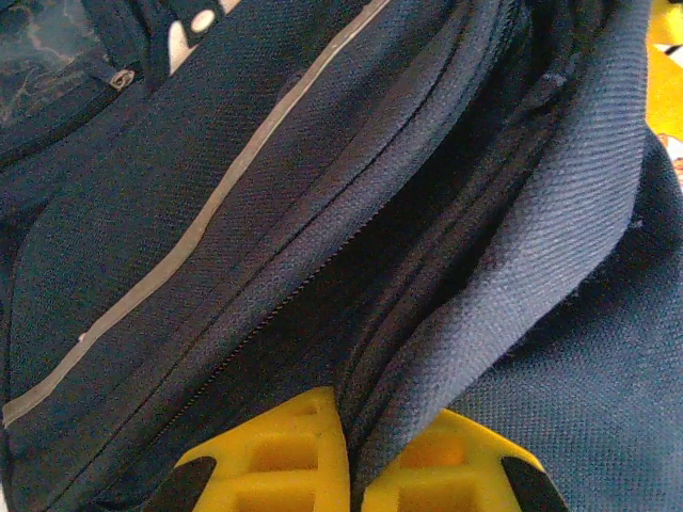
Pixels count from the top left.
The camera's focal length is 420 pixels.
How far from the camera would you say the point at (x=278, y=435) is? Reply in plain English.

It's 7.1 cm away.

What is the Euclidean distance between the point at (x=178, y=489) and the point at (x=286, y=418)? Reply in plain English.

approx 2.3 cm

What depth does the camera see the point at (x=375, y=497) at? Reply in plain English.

Depth: 5.5 cm.

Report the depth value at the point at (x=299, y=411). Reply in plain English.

I'd estimate 8.0 cm.

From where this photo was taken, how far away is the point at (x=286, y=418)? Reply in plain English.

Estimated at 7.6 cm.

